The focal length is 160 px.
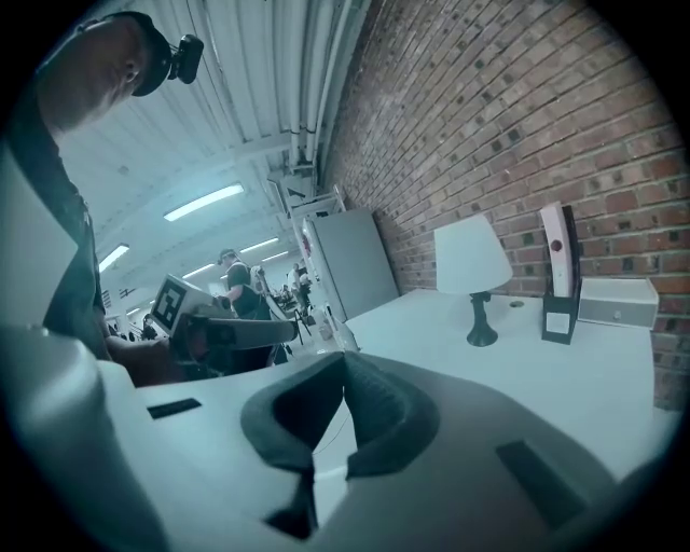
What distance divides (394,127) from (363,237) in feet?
2.560

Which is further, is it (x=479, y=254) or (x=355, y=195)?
(x=355, y=195)

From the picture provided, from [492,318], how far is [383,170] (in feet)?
3.547

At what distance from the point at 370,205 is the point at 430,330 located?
1160 millimetres

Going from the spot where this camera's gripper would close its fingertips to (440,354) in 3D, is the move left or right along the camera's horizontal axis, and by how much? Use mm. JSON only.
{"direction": "right", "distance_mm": 306}

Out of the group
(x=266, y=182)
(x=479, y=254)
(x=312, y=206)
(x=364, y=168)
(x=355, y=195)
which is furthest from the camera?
(x=266, y=182)

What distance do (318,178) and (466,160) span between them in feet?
7.627

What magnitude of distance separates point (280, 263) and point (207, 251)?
1.757m

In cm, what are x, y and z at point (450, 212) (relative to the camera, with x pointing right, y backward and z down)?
(51.7, -68.3, -30.8)

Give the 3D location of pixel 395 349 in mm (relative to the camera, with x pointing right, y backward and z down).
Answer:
(192, -567, 277)

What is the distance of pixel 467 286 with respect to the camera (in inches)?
12.80

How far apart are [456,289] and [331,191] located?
2274mm

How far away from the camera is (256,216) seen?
298.9cm

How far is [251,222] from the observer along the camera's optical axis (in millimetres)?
2965

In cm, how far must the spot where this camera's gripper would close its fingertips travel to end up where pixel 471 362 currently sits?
45.5

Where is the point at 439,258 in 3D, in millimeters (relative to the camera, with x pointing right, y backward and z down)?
(260, -406, -49)

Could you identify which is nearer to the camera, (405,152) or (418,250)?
(405,152)

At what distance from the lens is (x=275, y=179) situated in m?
2.134

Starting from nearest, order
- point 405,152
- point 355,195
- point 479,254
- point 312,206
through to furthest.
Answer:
point 479,254, point 405,152, point 355,195, point 312,206

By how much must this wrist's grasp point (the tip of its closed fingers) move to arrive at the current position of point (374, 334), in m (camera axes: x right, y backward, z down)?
(0.153, -0.638, 0.227)

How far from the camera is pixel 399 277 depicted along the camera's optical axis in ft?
4.496

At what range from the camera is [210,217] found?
246.2 centimetres

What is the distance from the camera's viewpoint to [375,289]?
1.273m

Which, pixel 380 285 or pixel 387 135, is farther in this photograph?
pixel 380 285

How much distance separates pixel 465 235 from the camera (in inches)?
12.95

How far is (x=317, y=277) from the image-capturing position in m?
1.666

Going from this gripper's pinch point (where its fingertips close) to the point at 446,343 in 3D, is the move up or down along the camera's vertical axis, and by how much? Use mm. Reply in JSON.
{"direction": "down", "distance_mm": 171}
